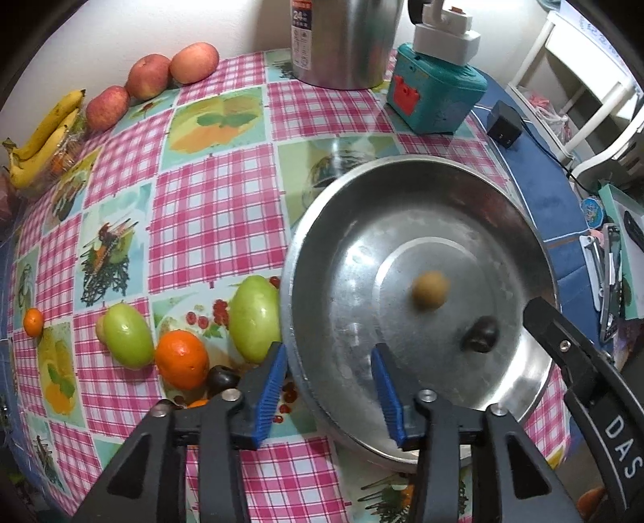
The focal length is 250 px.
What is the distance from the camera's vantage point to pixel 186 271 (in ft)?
0.560

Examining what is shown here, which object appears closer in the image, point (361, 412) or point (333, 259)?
point (361, 412)

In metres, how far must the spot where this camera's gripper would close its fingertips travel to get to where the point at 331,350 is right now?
0.031

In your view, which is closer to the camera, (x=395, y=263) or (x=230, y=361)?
(x=230, y=361)

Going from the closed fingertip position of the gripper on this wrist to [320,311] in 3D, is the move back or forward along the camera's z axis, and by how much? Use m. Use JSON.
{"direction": "forward", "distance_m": 0.030}

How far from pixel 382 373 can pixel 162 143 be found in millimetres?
301

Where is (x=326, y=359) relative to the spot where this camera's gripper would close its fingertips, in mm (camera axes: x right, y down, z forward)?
(0, 13, 20)

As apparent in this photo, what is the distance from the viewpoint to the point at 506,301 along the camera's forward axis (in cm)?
17.8

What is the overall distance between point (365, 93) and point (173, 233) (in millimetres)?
260

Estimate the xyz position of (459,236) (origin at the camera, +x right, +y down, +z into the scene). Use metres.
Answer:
(0.115, -0.040, 0.190)

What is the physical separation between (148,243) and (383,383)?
0.689ft

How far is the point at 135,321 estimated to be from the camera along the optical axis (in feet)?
0.445

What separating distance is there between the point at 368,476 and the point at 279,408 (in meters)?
0.085

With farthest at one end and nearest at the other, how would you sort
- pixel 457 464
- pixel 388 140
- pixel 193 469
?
1. pixel 388 140
2. pixel 193 469
3. pixel 457 464

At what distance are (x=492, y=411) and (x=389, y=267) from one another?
0.131m

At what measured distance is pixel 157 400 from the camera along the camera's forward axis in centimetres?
14.6

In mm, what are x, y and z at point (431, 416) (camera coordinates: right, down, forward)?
(32, 40, 63)

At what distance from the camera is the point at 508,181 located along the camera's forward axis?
0.212 meters

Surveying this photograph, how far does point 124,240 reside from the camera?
0.173m

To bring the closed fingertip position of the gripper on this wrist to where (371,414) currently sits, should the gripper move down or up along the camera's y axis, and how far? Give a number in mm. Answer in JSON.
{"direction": "down", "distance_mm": 54}

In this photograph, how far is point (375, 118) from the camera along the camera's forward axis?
217mm

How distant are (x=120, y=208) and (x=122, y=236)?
0.038m

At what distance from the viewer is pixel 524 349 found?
0.530ft

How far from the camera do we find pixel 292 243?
0.146m

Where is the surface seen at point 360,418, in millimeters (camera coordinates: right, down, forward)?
(22, 86, 140)

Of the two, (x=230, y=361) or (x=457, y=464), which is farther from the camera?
(x=230, y=361)

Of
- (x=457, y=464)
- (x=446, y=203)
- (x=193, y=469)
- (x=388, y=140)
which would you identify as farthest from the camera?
(x=388, y=140)
